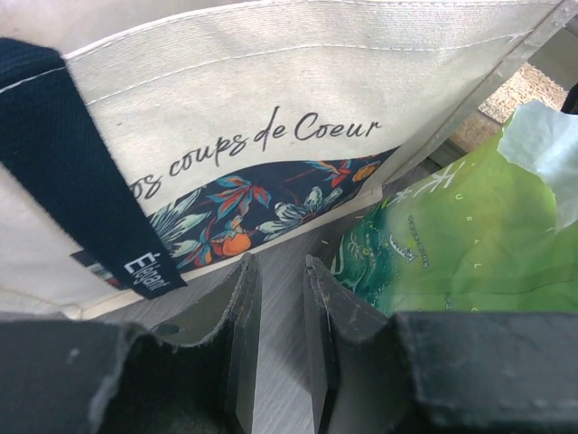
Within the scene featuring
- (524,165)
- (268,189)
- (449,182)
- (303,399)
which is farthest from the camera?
(303,399)

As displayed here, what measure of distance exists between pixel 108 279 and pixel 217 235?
82 millimetres

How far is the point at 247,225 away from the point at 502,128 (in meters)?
0.19

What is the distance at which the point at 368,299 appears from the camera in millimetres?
271

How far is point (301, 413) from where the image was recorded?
33.8cm

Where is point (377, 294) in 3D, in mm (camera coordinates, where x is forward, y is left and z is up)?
(261, -65, -55)

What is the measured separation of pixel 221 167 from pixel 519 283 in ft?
0.58

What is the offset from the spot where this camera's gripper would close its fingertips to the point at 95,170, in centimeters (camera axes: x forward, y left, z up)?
(1.3, 8.6, 4.0)

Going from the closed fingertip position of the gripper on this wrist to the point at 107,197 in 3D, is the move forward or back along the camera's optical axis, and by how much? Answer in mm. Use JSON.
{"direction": "forward", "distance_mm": 28}

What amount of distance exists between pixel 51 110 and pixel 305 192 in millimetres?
174

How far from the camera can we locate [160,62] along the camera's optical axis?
15.2 cm

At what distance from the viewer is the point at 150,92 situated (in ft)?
0.52

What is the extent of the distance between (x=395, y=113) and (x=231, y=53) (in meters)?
0.10

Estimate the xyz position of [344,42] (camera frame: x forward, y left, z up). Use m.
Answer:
(0.176, -0.027, 0.088)

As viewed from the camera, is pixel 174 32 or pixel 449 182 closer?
pixel 174 32

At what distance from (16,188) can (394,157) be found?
0.848ft

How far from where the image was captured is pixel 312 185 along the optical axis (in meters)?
0.27

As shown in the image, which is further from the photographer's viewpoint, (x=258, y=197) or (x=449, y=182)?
(x=258, y=197)

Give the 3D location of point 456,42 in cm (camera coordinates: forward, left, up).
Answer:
(17.9, -8.5, 9.0)

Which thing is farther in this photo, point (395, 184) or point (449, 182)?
point (395, 184)

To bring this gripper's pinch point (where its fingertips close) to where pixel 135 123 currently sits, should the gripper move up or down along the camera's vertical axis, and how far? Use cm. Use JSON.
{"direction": "up", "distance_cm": 6.3}

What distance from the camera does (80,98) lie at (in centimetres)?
13.6

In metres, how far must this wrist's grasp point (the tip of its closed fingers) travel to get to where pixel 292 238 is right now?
0.23

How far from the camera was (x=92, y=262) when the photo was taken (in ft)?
0.69

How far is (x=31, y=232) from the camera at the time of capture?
166mm

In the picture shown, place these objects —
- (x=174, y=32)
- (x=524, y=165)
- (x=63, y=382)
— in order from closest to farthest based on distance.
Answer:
(x=63, y=382) < (x=174, y=32) < (x=524, y=165)

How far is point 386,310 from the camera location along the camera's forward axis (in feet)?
0.83
